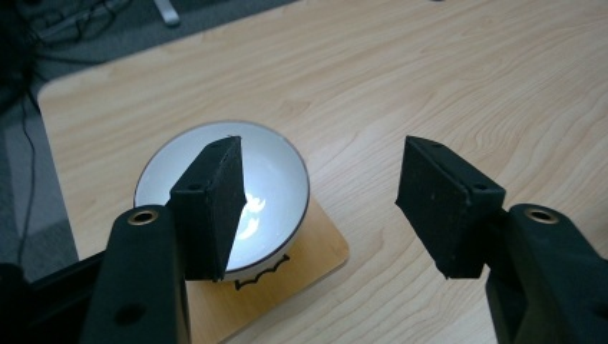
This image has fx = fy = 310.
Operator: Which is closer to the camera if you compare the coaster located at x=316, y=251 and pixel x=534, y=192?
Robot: coaster located at x=316, y=251
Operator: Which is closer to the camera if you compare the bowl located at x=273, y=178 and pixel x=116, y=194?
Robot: bowl located at x=273, y=178
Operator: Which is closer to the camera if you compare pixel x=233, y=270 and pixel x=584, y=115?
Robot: pixel x=233, y=270
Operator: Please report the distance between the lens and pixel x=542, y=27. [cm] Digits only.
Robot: 44.0
